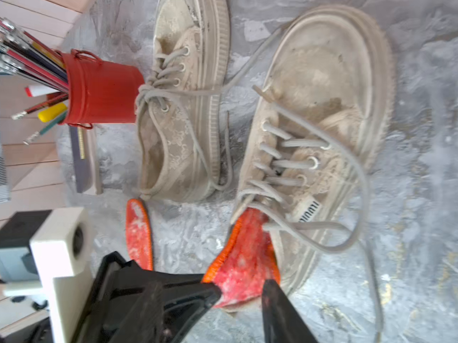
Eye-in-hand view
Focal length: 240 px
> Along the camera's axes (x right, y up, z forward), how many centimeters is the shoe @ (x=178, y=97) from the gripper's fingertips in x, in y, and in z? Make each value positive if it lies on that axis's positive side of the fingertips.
(-3.5, 10.8, 14.3)
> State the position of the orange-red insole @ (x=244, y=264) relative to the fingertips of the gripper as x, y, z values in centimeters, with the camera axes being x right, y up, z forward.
(2.2, -2.1, 7.7)
